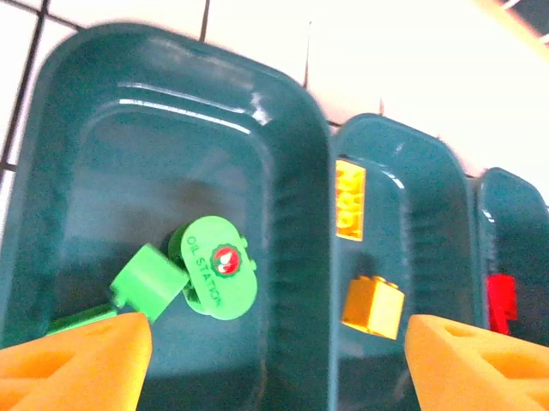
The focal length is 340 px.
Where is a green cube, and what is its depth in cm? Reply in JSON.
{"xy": [150, 281], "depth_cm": 18.6}
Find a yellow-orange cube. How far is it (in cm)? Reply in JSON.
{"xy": [372, 305], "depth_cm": 26.7}
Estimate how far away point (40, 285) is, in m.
0.174
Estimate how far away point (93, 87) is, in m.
0.189
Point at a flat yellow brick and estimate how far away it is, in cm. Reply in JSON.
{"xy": [349, 199], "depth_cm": 28.4}
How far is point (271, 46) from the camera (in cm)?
29.6
